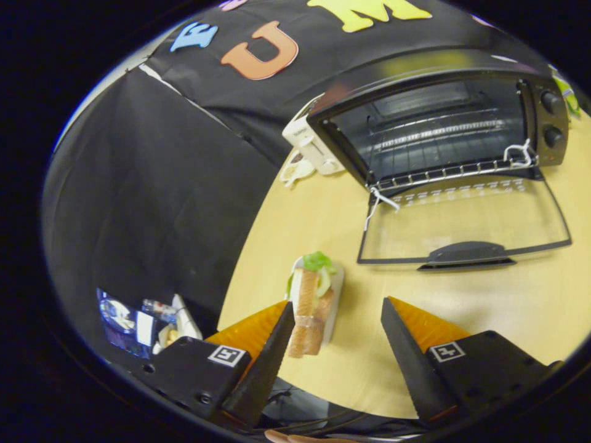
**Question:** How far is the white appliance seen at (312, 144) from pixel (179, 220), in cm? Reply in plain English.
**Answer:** From the white appliance seen at (312, 144) to pixel (179, 220) it is 78.6 cm.

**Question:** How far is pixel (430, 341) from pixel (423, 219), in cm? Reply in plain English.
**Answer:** From pixel (430, 341) to pixel (423, 219) it is 21.8 cm.

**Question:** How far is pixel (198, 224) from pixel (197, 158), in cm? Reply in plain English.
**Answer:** From pixel (198, 224) to pixel (197, 158) it is 35.5 cm.

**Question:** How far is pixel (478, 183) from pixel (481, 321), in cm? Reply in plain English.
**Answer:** From pixel (478, 183) to pixel (481, 321) it is 22.1 cm.

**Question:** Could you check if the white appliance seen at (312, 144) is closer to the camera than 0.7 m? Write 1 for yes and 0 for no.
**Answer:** 1

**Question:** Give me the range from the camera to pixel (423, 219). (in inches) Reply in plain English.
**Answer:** From where the picture was taken, pixel (423, 219) is about 9.3 in away.

